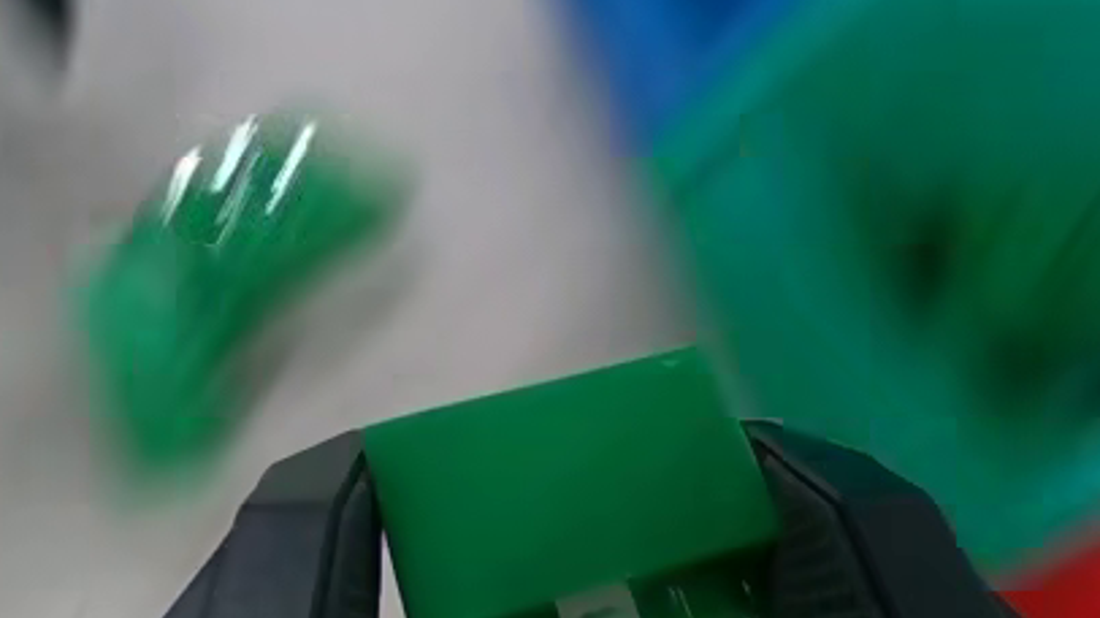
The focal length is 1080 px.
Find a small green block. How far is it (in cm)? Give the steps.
Position in the image: (573, 505)
Opposite edges: (396, 578), (763, 481)
Span in pixels = √((763 − 396)² + (578 − 481)²) = 380 px
Actual span ≈ 3.1 cm
Distance = focal length × actual span / span in pixels = 1080 × 3.1 / 380 = 8.8 cm
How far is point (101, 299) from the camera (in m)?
0.211
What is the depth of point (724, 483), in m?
0.088
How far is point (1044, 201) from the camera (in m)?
0.261
